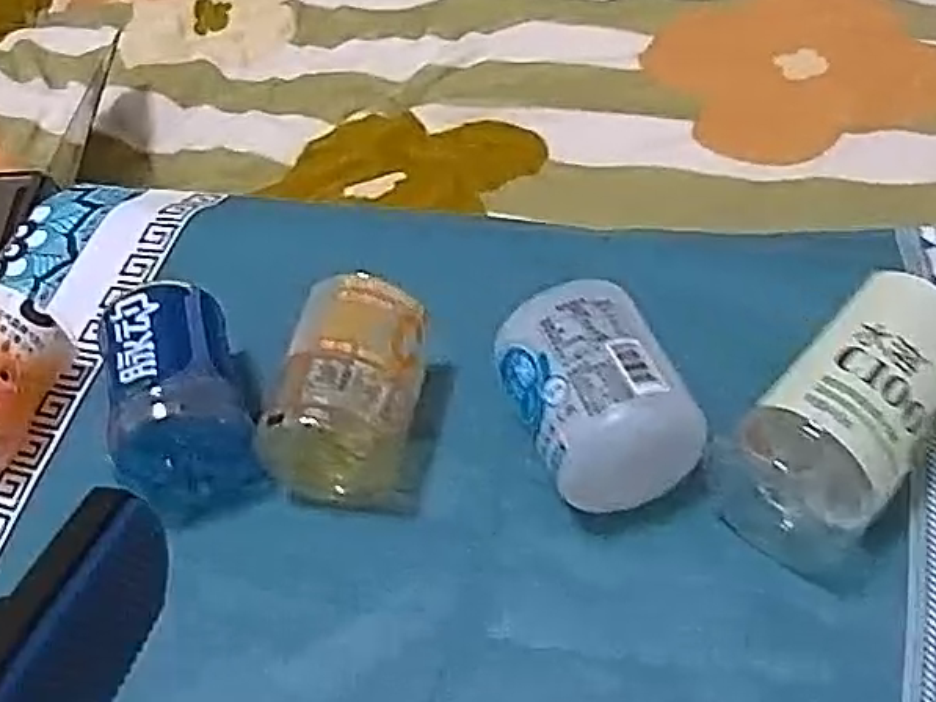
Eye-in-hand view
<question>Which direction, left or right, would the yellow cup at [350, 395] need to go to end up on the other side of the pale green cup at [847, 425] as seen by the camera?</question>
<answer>right</answer>
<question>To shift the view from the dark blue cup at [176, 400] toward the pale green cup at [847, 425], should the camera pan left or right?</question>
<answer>right</answer>
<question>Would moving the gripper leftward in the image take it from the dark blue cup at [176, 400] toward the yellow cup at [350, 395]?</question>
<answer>no</answer>
